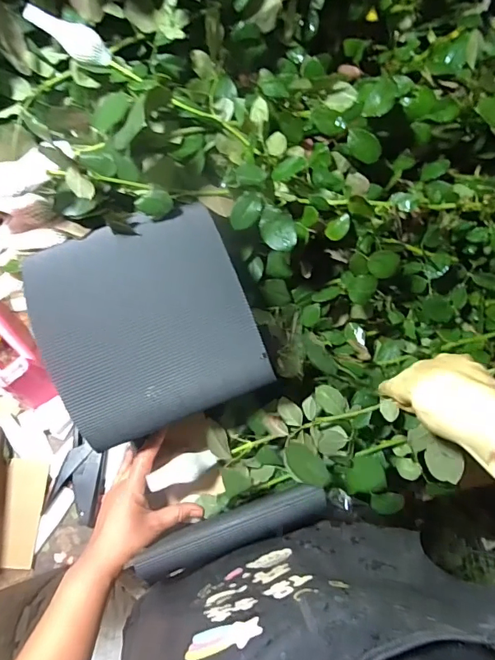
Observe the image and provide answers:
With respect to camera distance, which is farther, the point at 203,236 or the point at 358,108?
the point at 358,108

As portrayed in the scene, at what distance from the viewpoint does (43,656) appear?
40.3 cm

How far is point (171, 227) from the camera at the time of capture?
47.2 cm

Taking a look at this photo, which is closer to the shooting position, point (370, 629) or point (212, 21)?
point (370, 629)

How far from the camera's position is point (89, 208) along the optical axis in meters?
0.482

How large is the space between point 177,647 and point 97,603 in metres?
0.214

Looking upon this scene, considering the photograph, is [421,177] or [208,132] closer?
[208,132]

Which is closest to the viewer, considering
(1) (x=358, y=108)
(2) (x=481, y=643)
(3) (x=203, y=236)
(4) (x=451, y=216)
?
(2) (x=481, y=643)

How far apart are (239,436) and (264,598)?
10.13 inches

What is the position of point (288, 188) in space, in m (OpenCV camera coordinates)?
(0.052, -0.179, 0.543)

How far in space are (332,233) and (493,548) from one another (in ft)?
4.358

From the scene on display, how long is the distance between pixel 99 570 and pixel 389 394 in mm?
380

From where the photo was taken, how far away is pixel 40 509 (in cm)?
61.2

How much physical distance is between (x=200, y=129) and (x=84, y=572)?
51.5cm

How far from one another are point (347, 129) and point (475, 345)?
0.360m

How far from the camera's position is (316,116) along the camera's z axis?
1.711 feet

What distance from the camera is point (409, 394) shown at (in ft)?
1.582

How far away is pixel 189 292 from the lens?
464 millimetres

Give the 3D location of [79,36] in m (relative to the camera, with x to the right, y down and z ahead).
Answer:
(-0.179, -0.312, 0.457)

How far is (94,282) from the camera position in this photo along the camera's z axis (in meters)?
0.469

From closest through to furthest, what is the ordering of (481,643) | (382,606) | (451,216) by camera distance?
(481,643) < (382,606) < (451,216)

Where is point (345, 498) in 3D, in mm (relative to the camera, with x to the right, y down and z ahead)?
(111, 190, 484)

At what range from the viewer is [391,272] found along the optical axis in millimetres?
566
